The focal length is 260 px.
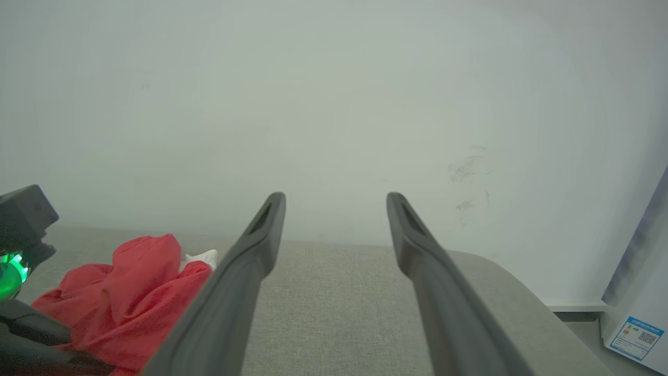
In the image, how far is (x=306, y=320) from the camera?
0.281 m

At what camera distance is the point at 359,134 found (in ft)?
1.863

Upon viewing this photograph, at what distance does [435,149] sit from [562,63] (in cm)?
31.7

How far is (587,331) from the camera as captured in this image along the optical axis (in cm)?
72.1

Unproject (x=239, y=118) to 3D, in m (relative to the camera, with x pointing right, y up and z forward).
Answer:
(-0.208, 0.149, 0.553)

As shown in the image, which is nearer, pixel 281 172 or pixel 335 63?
pixel 335 63

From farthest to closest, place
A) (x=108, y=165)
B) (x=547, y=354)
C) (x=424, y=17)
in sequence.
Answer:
(x=108, y=165) → (x=424, y=17) → (x=547, y=354)

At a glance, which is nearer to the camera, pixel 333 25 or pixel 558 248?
pixel 333 25

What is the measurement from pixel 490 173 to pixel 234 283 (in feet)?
2.194

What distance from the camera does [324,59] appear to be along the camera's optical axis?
0.517 metres

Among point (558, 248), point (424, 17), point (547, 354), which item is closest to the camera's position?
point (547, 354)

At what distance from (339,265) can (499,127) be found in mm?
479

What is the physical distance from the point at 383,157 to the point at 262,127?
11.09 inches

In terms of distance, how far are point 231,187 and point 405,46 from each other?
1.623ft

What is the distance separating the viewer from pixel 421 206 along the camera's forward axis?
62.4cm

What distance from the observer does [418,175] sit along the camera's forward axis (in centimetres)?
60.1

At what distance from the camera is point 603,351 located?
0.656m

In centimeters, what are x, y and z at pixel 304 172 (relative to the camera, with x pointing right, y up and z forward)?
(-7.0, 3.2, 59.4)

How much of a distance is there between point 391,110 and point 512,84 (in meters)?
0.265

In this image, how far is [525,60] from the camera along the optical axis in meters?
0.521

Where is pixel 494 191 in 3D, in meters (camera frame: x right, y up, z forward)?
(0.394, -0.014, 0.617)

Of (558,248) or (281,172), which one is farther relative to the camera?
(558,248)

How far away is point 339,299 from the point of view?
31.7 centimetres
